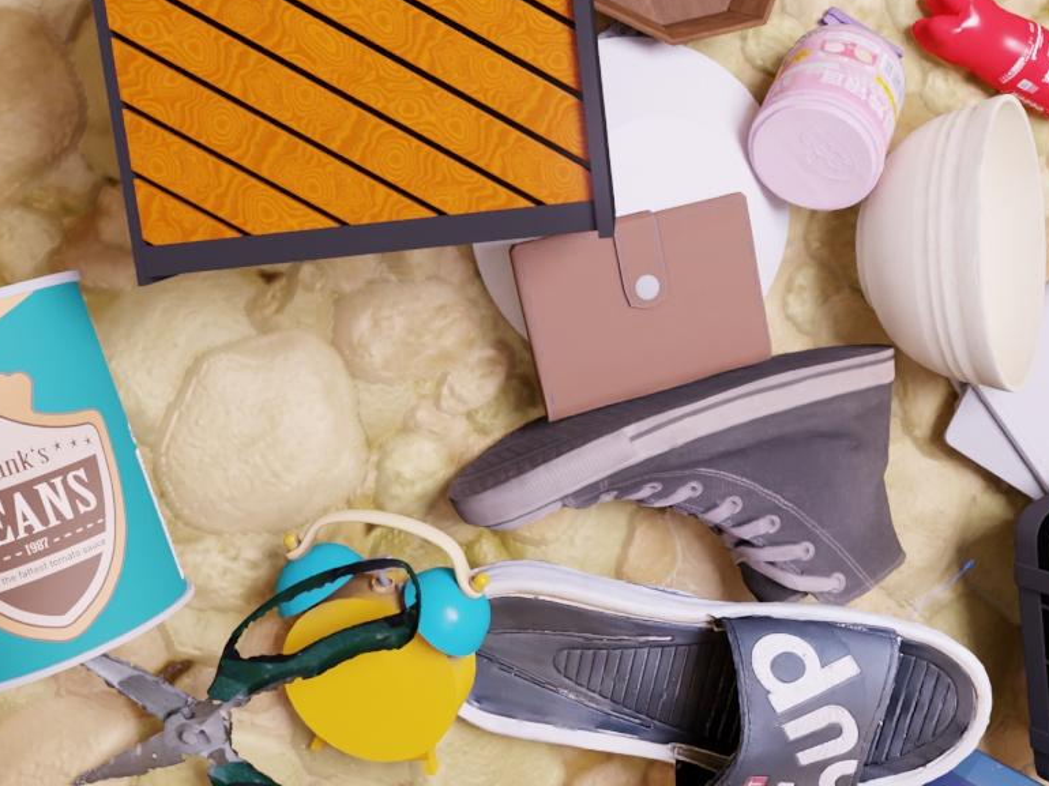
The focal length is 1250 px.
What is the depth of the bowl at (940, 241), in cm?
64.9
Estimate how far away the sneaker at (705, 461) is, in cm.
61.6
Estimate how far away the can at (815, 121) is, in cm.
63.1
